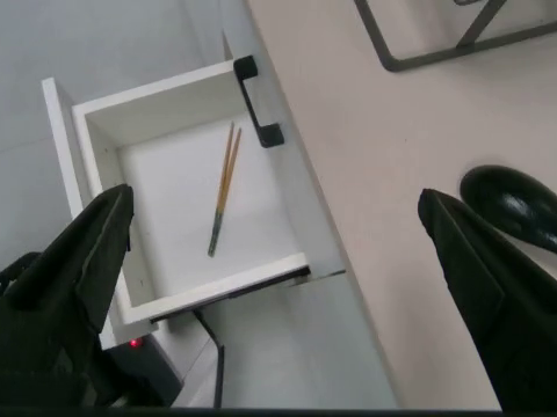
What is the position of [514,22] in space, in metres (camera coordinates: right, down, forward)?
(0.175, -0.139, 0.293)

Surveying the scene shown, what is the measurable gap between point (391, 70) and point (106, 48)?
3.477 feet

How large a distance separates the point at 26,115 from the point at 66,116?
2.269 ft

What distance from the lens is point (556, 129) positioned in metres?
0.28

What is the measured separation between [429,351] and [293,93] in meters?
0.18

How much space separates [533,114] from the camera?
10.99 inches

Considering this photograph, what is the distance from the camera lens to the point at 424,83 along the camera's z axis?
0.27 m

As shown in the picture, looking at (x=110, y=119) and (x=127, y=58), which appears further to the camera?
(x=127, y=58)

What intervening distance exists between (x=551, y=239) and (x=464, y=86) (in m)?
0.12

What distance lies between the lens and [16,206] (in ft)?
3.25

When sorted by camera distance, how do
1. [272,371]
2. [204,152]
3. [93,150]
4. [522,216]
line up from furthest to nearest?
[272,371] > [204,152] > [93,150] > [522,216]

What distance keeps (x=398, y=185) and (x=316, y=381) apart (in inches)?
30.00

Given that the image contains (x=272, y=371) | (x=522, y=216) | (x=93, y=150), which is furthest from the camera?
(x=272, y=371)

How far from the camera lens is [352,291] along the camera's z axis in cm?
23.7

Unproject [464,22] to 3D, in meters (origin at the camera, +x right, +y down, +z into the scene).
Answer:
(0.136, -0.137, 0.286)

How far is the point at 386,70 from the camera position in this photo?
0.883 feet

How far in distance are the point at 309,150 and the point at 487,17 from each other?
159 millimetres

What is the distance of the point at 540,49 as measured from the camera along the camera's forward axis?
0.963 ft

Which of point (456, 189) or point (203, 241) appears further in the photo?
point (203, 241)

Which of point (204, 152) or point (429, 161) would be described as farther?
point (204, 152)

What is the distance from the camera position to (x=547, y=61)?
292 mm

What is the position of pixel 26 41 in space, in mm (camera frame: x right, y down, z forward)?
(-761, -507, 1078)

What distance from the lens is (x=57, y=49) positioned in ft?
3.51
